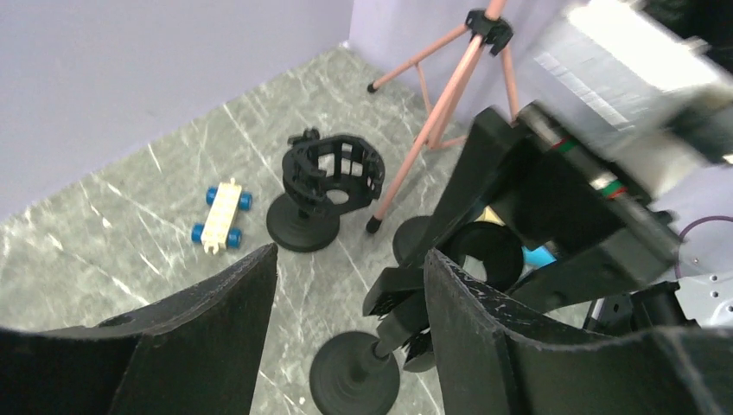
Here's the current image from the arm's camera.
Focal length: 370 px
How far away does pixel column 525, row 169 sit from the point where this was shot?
Roughly 177 mm.

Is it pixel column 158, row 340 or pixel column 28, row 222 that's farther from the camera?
Pixel column 28, row 222.

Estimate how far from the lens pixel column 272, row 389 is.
Roughly 435 mm.

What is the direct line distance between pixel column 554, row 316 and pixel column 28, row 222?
Roughly 753 mm.

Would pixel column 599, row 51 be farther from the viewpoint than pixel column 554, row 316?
Nope.

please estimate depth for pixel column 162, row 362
Roughly 64 mm.

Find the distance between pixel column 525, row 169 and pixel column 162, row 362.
Roughly 165 mm.

